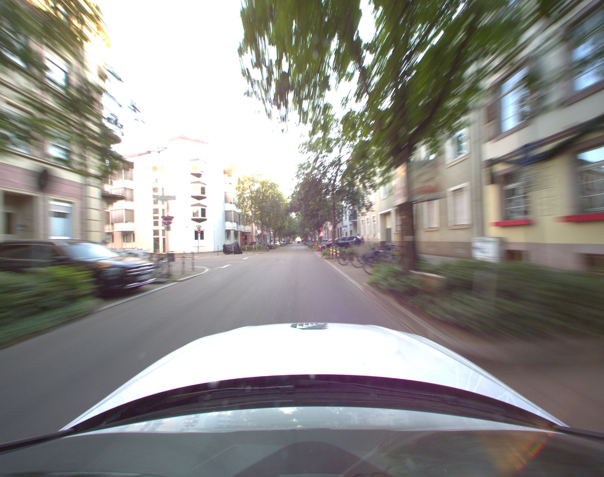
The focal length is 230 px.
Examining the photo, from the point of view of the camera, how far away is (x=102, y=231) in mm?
13048

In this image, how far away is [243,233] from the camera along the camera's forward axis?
47.2 meters

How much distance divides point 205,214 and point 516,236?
29.6 meters

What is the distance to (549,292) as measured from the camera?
11.3 ft

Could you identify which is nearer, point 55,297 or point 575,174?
point 55,297

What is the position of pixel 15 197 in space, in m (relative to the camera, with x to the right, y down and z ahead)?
(-12.34, -1.66, 9.59)

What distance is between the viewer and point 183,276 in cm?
980

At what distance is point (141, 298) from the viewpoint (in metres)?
6.44

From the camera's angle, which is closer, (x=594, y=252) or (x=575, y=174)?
(x=594, y=252)

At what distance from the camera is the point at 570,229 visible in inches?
278

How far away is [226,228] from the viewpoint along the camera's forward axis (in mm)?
34720

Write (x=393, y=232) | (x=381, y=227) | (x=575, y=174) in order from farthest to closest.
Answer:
(x=381, y=227), (x=393, y=232), (x=575, y=174)

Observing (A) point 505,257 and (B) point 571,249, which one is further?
(A) point 505,257

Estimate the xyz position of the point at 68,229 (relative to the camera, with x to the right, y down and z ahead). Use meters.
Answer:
(-11.91, -0.37, 11.33)

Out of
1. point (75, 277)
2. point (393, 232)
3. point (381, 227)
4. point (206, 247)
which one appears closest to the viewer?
point (75, 277)

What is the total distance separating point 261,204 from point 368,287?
2997cm

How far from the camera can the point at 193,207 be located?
28339 millimetres

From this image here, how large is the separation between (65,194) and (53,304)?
980 cm

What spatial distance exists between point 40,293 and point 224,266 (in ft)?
30.8

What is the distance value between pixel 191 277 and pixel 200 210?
69.2 feet

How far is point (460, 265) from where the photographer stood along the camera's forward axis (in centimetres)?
510

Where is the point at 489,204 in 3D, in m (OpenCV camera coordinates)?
(8.12, -1.44, 9.99)

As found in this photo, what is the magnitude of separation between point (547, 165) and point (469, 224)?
3.90 metres
